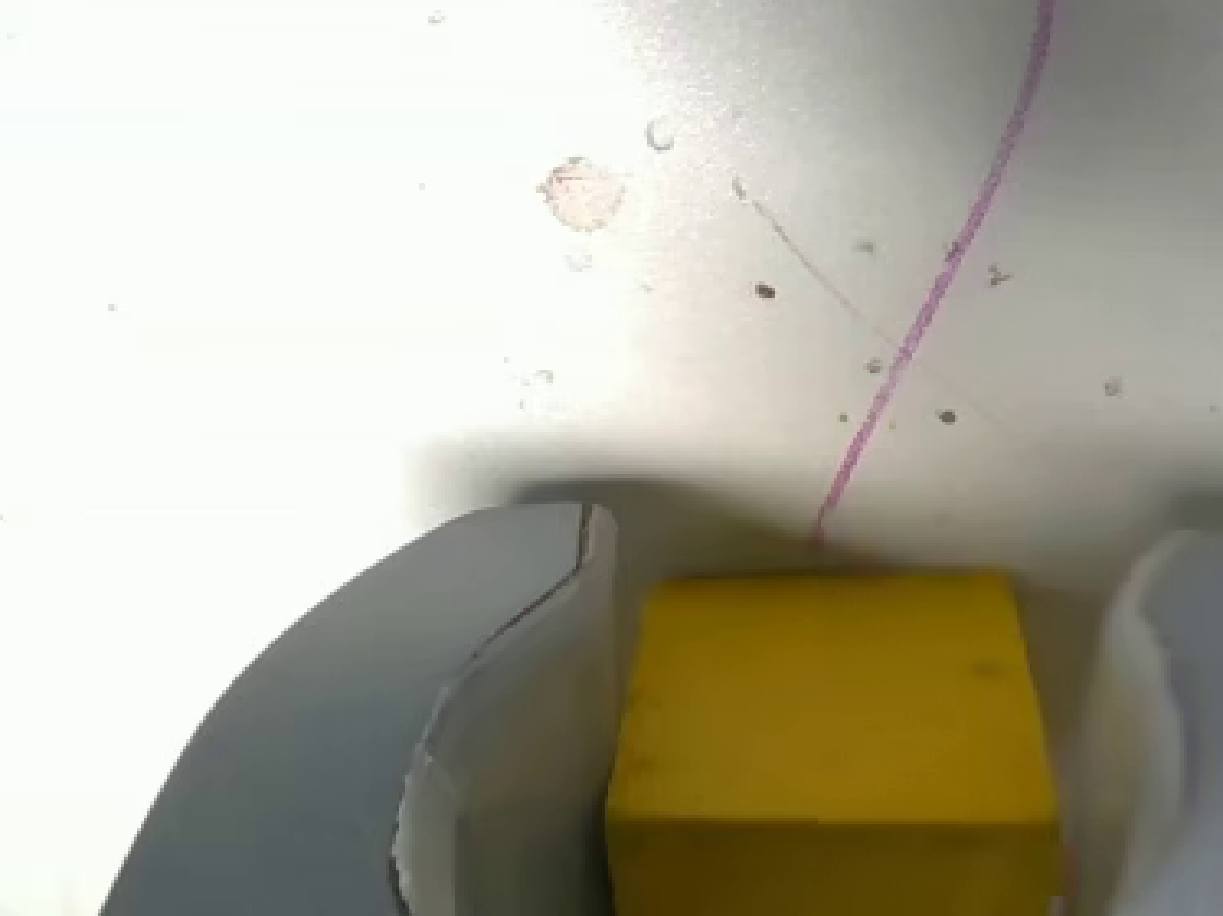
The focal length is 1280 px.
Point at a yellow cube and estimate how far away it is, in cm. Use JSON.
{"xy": [828, 796], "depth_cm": 11.4}
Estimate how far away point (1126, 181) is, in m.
0.12
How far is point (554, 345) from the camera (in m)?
0.13
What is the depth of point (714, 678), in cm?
12.9
